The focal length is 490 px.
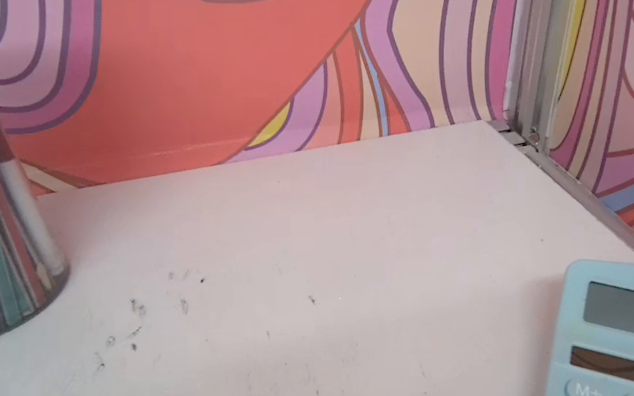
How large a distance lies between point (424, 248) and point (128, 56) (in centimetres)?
27.0

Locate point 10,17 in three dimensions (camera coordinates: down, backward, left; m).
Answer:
(-0.115, -0.398, 0.211)

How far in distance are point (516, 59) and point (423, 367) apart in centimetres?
34.2

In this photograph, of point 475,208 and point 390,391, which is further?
point 475,208

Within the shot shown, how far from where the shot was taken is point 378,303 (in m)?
0.27

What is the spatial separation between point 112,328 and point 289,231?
0.12m

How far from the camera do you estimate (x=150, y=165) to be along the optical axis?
45.5 centimetres

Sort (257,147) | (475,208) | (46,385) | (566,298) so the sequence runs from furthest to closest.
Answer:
(257,147)
(475,208)
(46,385)
(566,298)

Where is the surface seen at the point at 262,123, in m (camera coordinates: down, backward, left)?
(-0.059, -0.457, 0.044)

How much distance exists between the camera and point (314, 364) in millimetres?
239

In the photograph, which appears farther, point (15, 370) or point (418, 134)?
point (418, 134)

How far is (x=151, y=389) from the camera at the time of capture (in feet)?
0.78

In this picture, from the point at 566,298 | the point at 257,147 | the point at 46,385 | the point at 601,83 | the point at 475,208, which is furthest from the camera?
the point at 257,147

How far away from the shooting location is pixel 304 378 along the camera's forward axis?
233 mm

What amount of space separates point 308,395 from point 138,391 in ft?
0.27

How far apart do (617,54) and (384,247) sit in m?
0.24

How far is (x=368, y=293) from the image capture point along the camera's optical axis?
0.911ft

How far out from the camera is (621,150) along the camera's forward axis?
0.38 metres

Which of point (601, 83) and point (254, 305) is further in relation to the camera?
point (601, 83)

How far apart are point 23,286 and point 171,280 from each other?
0.243 ft

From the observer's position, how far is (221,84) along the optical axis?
437 mm

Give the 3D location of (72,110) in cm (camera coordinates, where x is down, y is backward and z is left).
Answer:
(-6.0, -42.9, 18.7)

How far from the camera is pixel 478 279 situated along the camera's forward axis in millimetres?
277
